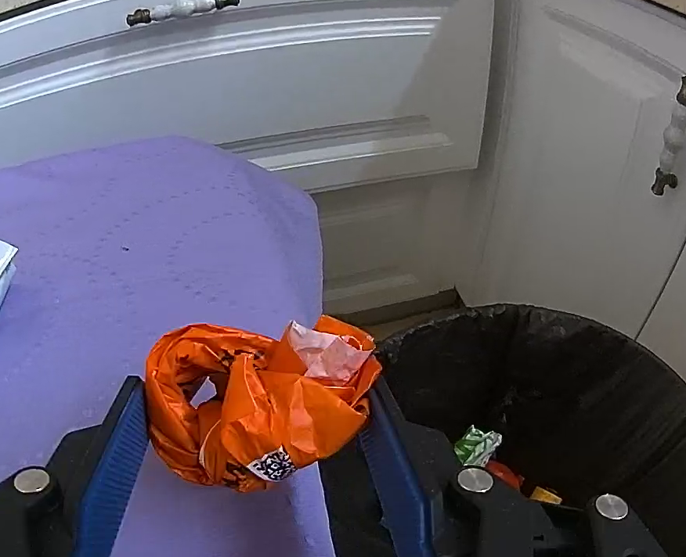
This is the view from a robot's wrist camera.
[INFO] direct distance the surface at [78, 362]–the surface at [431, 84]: 0.56 m
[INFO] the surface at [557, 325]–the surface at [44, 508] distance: 0.31 m
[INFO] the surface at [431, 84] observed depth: 0.59 m
